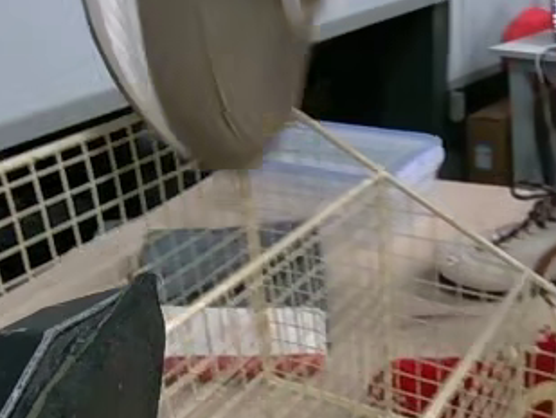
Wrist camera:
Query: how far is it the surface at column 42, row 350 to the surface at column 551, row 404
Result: 0.377 m
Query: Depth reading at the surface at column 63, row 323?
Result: 0.077 m
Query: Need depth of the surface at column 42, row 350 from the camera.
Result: 0.071 m
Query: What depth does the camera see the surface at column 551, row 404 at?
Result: 0.388 m
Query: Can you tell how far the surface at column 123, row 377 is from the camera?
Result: 0.084 m
